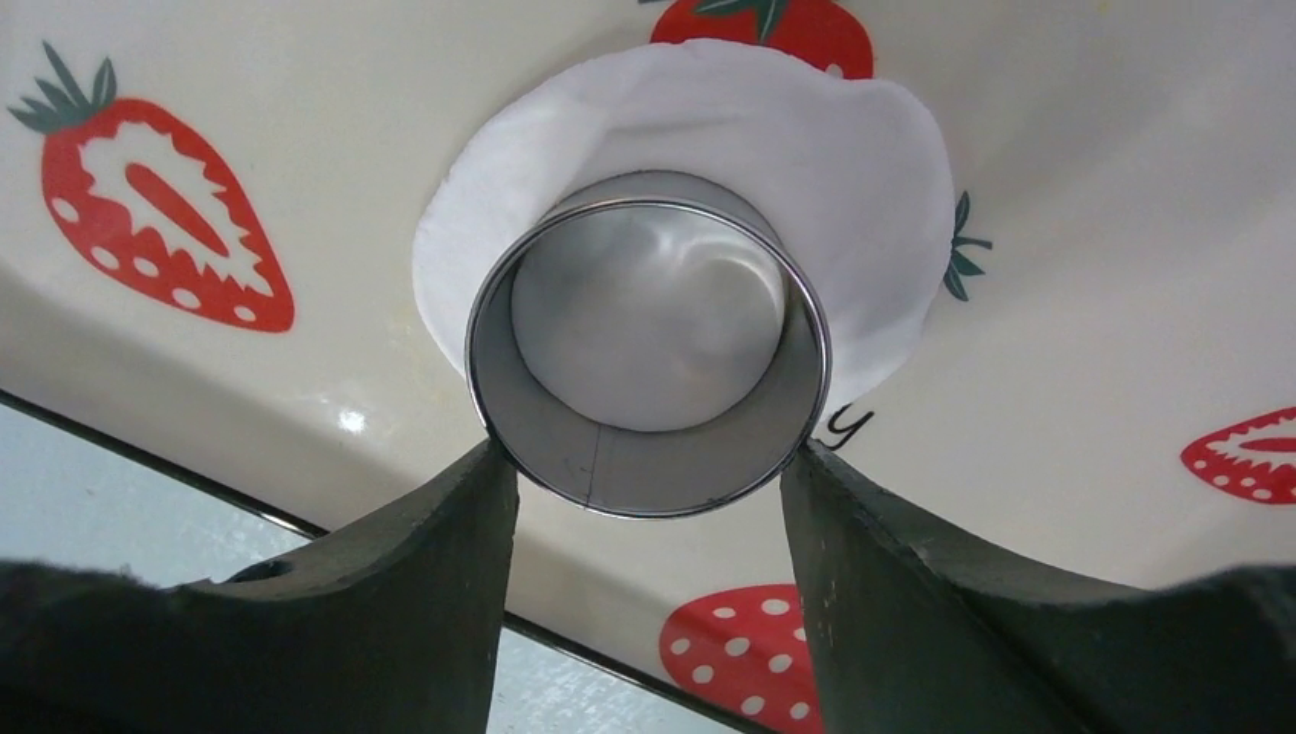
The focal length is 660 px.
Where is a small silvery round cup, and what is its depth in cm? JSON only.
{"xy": [650, 352], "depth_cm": 15.7}
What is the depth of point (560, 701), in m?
0.23
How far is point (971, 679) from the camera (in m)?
0.07
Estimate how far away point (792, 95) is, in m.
0.13
